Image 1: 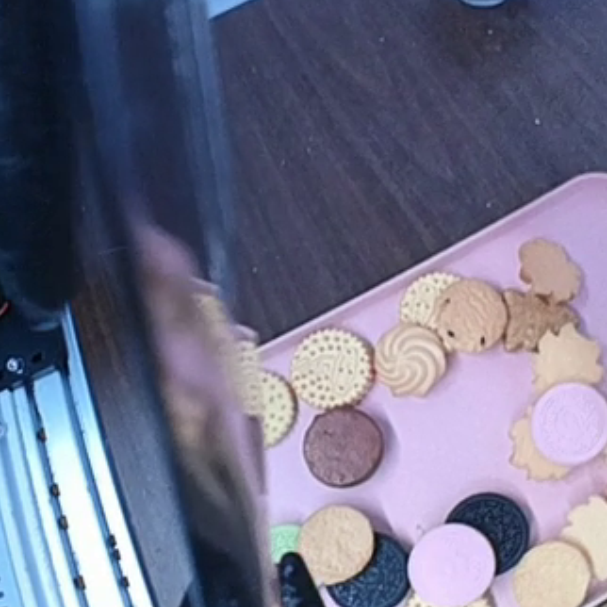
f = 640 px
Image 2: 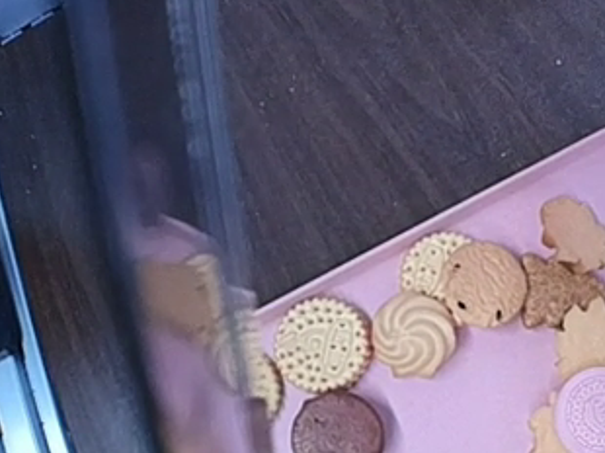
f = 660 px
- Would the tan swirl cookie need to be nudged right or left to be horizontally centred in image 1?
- left
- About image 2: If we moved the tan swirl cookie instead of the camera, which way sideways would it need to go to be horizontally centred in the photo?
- left
